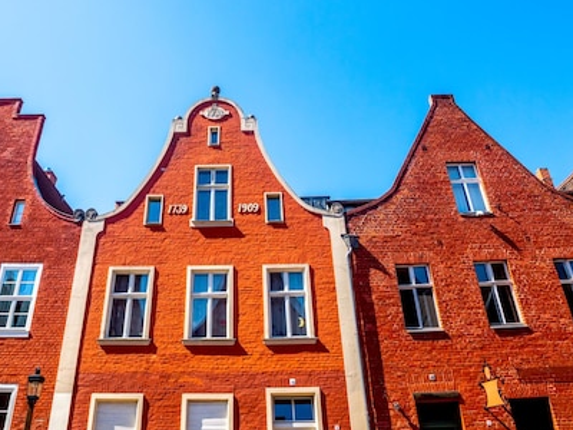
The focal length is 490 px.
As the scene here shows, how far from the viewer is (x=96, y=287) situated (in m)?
14.4

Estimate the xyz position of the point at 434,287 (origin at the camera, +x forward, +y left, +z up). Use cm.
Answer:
(1496, -431, -212)

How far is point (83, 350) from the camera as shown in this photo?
43.8ft

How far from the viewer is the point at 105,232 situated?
1541 cm

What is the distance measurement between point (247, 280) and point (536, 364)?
26.8 feet

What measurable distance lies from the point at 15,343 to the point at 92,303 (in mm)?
2305

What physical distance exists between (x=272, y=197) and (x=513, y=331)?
26.4ft

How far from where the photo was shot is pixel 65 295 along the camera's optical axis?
14110 millimetres

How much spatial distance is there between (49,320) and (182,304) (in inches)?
152

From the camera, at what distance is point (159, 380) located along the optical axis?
42.9ft

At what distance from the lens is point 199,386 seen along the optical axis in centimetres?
1308

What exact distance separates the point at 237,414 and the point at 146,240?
236 inches

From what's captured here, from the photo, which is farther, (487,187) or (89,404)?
(487,187)

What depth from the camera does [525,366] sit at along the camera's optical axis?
45.6 ft

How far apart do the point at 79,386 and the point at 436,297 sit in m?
10.3

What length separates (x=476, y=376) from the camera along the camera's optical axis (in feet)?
44.7

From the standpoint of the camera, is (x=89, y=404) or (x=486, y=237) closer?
(x=89, y=404)

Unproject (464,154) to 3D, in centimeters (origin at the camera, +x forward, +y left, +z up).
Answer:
(1778, -620, 215)

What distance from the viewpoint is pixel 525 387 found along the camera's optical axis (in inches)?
535

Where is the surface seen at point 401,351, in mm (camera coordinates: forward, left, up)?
(13896, -3113, -3741)

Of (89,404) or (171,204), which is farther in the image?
(171,204)
